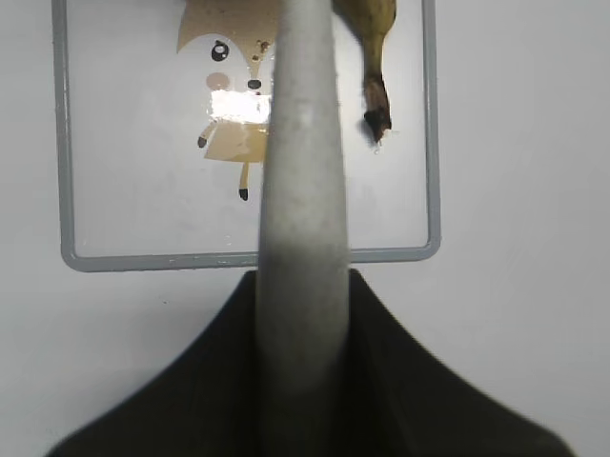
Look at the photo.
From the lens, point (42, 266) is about 28.0 centimeters away.
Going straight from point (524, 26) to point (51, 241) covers 31.3 centimeters.
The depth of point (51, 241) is 28.0 centimeters.
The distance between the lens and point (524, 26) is 28.8 centimeters.
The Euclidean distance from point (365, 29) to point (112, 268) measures 20.2 centimeters.
